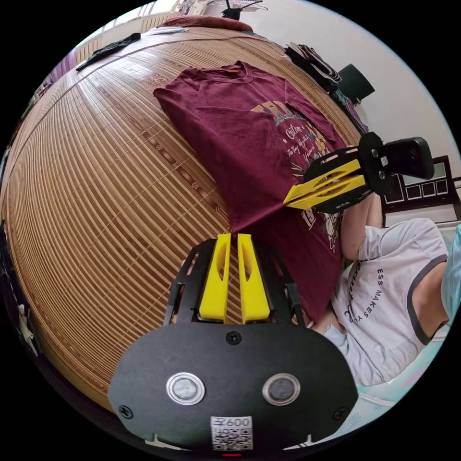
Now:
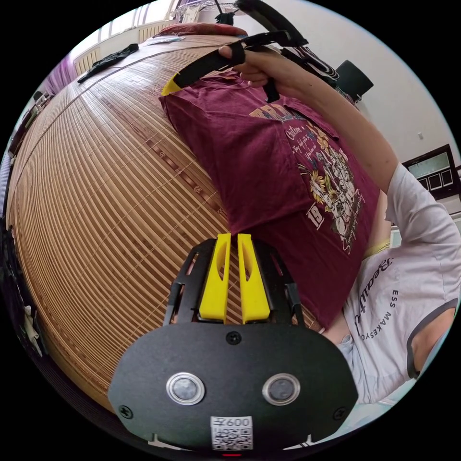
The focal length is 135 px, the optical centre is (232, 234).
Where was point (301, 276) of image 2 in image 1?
[292, 273]
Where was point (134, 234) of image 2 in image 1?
[129, 230]
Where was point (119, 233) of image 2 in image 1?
[113, 230]
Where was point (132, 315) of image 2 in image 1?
[128, 312]
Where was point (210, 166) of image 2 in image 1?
[209, 162]
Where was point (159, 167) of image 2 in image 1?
[155, 161]
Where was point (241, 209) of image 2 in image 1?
[238, 208]
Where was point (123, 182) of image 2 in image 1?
[118, 176]
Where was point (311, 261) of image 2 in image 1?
[302, 260]
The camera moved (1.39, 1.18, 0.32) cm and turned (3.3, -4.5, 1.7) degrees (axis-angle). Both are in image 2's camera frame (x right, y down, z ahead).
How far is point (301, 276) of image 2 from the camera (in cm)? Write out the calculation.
In image 1: (292, 273)
Lens distortion: too large to triangulate
Depth: about 30.4 cm
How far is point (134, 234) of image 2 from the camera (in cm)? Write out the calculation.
In image 1: (129, 230)
Lens distortion: too large to triangulate
Depth: about 21.3 cm
